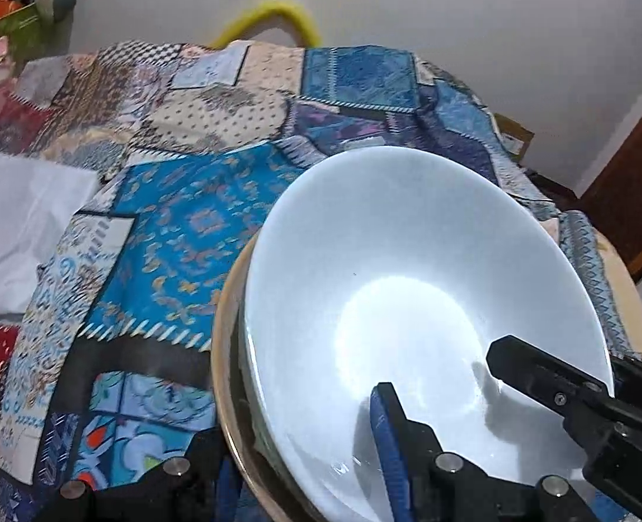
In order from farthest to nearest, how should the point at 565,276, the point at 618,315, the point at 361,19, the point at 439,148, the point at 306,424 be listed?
the point at 361,19 > the point at 439,148 > the point at 618,315 > the point at 565,276 > the point at 306,424

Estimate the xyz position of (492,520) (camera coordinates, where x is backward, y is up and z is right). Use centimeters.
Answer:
(-5.2, -5.0, 3.5)

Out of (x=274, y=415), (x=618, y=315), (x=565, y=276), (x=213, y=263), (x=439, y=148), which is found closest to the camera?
(x=274, y=415)

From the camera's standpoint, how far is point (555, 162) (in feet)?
6.284

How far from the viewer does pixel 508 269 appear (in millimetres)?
149

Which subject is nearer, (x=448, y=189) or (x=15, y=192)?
(x=448, y=189)

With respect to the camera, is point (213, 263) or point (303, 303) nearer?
point (303, 303)

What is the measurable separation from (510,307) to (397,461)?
10.3 centimetres

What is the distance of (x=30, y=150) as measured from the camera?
0.524m

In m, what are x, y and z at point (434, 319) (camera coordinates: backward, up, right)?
(-0.150, -0.024, 0.049)

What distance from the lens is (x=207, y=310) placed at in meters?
0.260

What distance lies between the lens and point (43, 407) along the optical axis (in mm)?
187

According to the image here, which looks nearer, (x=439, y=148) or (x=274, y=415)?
(x=274, y=415)

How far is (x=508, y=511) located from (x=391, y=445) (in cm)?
3.7

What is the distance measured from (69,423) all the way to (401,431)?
0.223 m

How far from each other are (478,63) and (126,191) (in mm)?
1719

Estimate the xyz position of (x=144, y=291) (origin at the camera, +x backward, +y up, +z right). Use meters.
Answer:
(-0.248, -0.020, -0.132)

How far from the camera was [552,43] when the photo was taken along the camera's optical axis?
1.307m

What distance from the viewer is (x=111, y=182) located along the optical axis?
0.347m

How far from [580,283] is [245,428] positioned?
0.478 feet

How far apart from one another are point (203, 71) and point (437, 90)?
500mm

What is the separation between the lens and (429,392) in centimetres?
13.3

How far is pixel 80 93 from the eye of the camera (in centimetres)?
67.5
